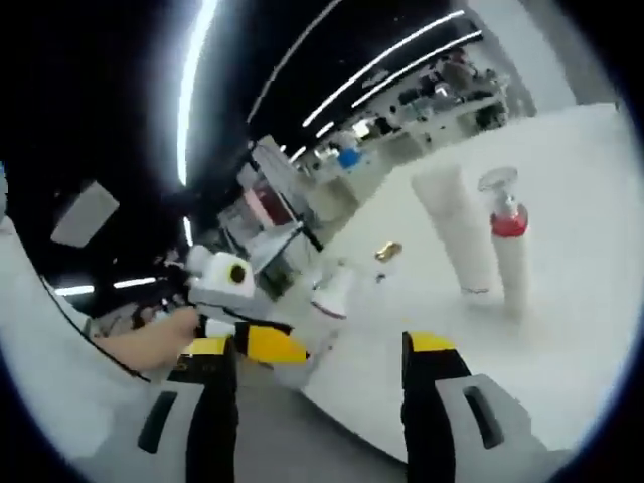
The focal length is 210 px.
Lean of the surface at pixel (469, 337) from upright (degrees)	90
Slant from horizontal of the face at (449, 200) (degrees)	83
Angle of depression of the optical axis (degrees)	15
